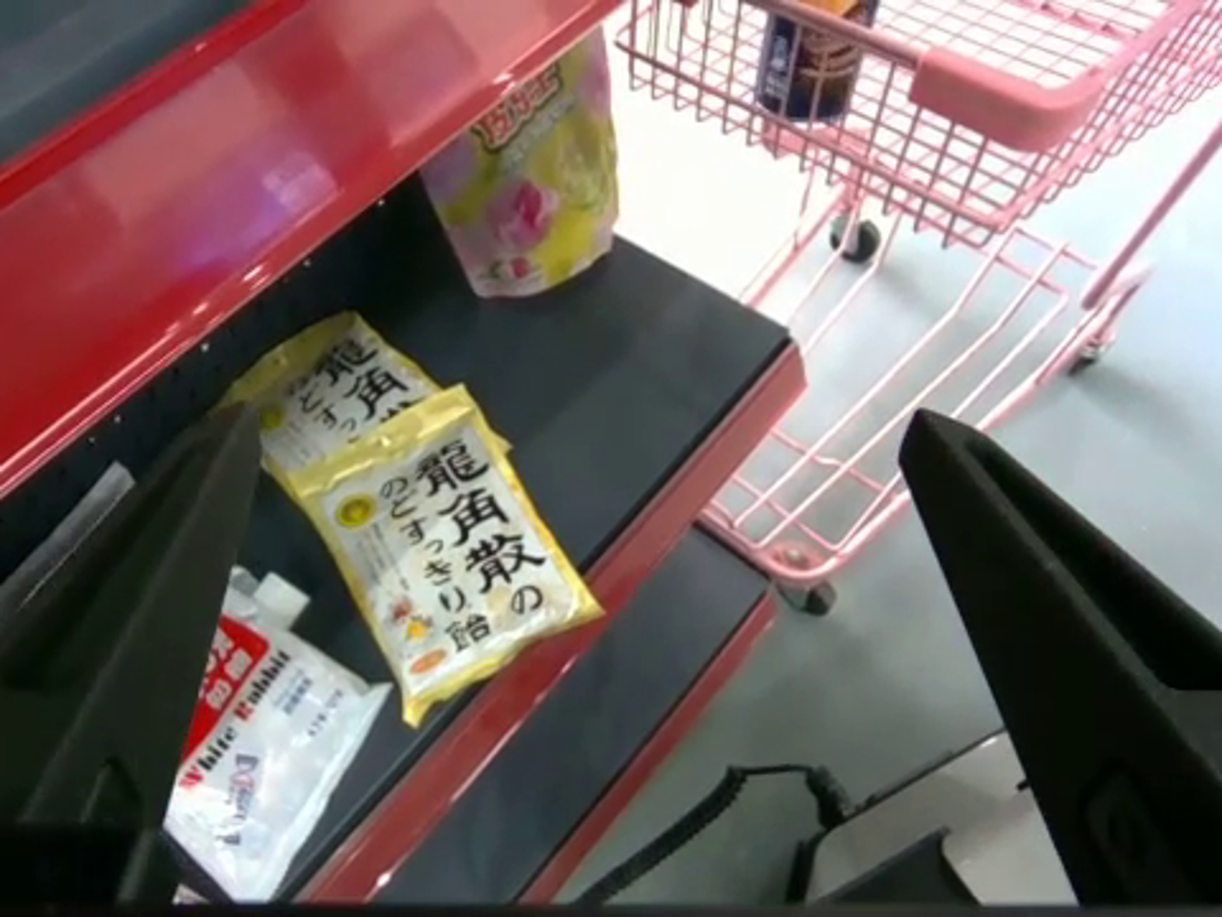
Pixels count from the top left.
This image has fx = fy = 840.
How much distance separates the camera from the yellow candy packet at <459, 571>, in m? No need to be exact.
about 0.52 metres
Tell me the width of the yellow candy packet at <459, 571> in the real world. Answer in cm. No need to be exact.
about 12 centimetres
